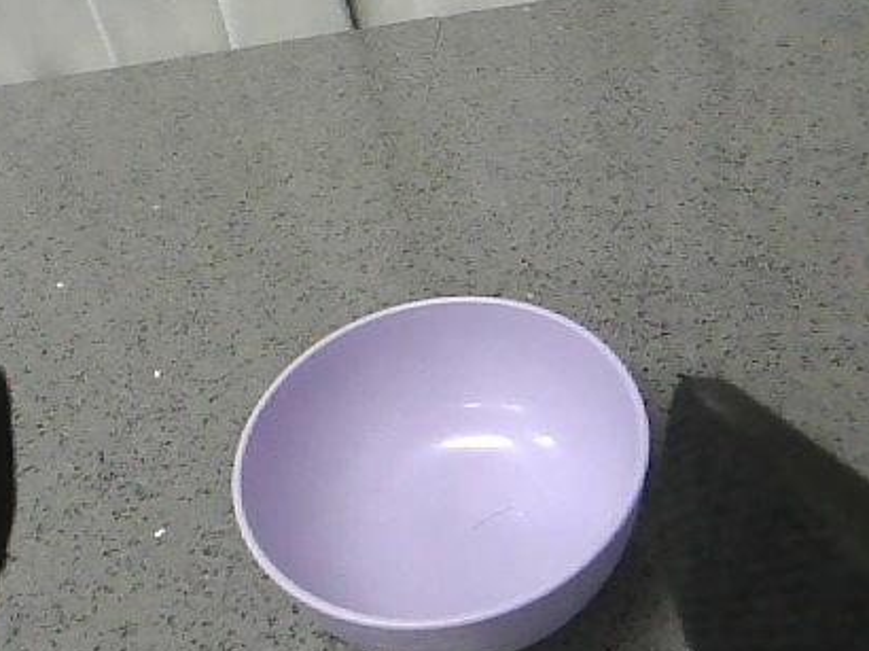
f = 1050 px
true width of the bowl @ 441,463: 12.9 cm
